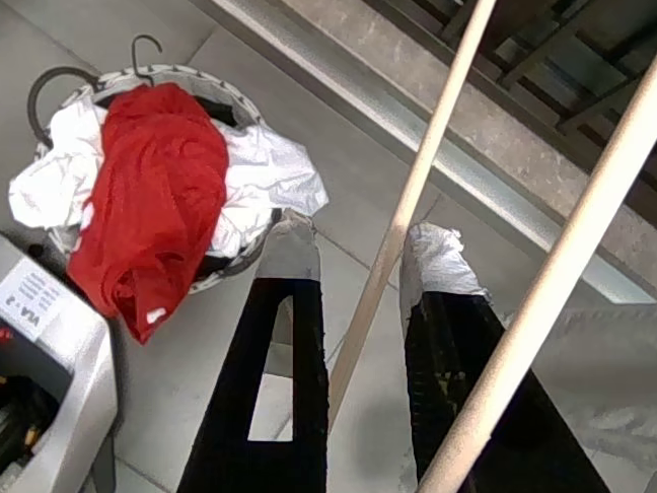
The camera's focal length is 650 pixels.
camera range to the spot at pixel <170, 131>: 101.7 cm.
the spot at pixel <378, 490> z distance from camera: 143.8 cm.
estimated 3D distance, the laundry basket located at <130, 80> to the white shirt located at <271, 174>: 27.9 cm.
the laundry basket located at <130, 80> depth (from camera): 108.0 cm.
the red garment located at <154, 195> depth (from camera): 100.4 cm.
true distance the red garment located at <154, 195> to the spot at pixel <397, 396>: 73.9 cm.
